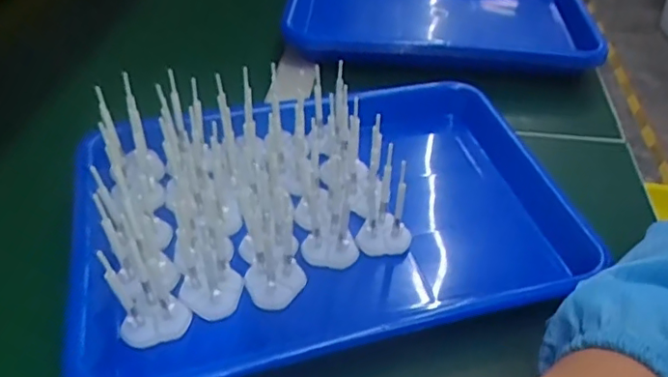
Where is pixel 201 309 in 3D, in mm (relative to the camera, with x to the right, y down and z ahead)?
(-80, 74, 373)

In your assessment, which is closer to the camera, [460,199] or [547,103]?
[460,199]

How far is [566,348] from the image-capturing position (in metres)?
0.290

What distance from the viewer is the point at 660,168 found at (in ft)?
5.596

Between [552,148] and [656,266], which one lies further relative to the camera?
[552,148]

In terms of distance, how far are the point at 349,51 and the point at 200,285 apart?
1.053 ft

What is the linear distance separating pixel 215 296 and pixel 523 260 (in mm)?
218

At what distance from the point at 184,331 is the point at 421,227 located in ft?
0.592

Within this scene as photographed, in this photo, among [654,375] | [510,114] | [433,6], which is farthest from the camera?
[433,6]

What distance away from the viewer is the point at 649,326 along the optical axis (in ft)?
0.859

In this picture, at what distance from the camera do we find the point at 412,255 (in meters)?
0.416

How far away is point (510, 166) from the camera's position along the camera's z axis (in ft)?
1.571

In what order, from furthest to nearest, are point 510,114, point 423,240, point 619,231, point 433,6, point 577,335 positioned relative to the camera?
point 433,6 → point 510,114 → point 619,231 → point 423,240 → point 577,335

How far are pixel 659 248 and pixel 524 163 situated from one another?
0.163 m

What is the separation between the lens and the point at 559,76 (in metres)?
0.611

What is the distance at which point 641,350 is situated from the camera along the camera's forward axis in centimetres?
25.3

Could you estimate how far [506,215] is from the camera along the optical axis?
45.3cm

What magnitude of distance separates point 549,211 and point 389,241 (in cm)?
13.1

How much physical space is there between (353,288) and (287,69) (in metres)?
0.302

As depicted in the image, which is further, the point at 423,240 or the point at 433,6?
the point at 433,6

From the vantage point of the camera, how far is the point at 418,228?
439mm

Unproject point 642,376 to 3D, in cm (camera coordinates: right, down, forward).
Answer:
(13.6, 8.3, 24.5)

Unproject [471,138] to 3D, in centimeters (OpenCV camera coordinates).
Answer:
(12.1, -4.4, 51.2)
